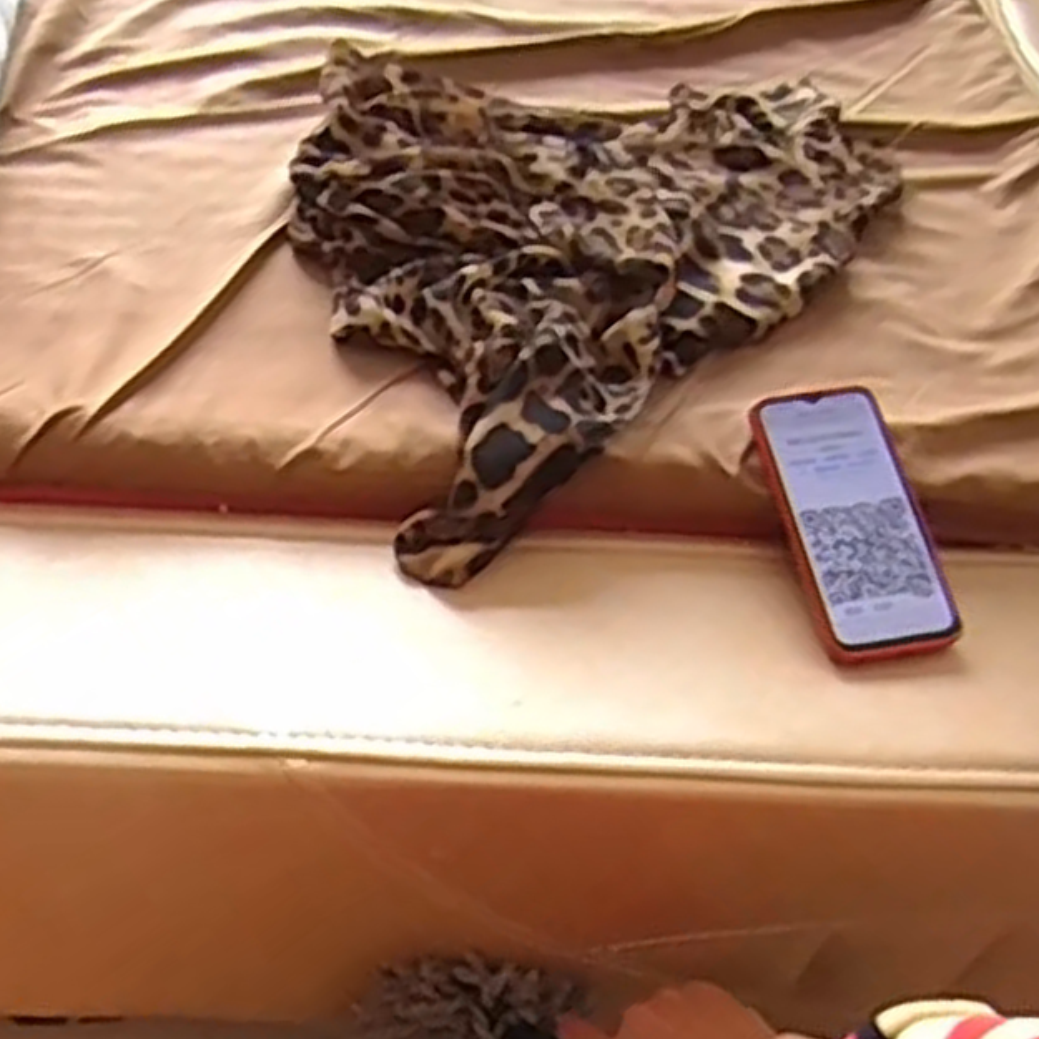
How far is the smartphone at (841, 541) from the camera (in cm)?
68.5
